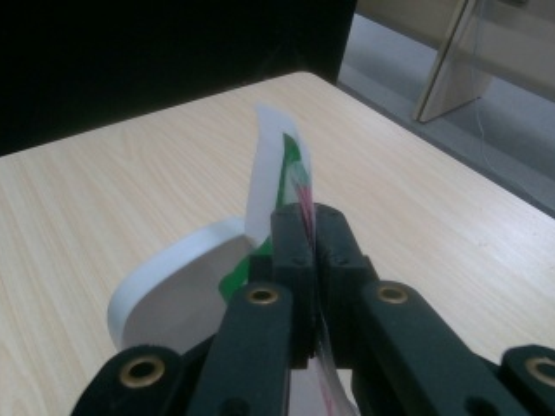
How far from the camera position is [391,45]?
247.8cm

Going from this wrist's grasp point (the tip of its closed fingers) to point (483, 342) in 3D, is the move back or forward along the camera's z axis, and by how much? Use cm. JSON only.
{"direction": "forward", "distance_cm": 21.0}

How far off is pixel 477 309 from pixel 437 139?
5.191ft

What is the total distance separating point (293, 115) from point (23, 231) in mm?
364

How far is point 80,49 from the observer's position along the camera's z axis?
663 millimetres

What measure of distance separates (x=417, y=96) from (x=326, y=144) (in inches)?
67.70

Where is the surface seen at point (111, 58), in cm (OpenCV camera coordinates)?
(-32.0, -28.9, 71.6)

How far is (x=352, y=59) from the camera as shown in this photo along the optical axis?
2275 millimetres

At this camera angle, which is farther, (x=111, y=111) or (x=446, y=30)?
(x=446, y=30)

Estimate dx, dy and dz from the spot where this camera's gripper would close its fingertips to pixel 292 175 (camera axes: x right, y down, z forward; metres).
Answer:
(-0.001, -0.017, 0.006)

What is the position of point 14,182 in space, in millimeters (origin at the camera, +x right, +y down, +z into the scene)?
(-282, -27, 395)

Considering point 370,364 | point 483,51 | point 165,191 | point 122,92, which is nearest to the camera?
point 370,364

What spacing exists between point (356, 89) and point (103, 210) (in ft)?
6.08

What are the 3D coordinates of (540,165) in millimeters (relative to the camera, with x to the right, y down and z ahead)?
(1172, -190, 1701)

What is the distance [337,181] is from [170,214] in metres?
0.20

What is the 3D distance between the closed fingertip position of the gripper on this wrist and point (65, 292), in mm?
280

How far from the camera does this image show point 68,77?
2.203 ft

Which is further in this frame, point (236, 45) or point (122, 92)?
point (236, 45)

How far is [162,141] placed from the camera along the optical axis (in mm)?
471

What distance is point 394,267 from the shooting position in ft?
1.21

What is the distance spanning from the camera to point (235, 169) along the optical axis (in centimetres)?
44.8

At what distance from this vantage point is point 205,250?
0.448 feet

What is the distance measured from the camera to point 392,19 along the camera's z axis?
5.641 feet

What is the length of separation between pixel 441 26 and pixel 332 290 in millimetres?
1794

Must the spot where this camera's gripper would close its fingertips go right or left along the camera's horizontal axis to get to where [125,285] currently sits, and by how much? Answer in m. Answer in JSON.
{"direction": "left", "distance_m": 0.058}

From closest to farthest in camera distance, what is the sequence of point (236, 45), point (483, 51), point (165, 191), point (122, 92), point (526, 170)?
point (165, 191) < point (122, 92) < point (236, 45) < point (483, 51) < point (526, 170)
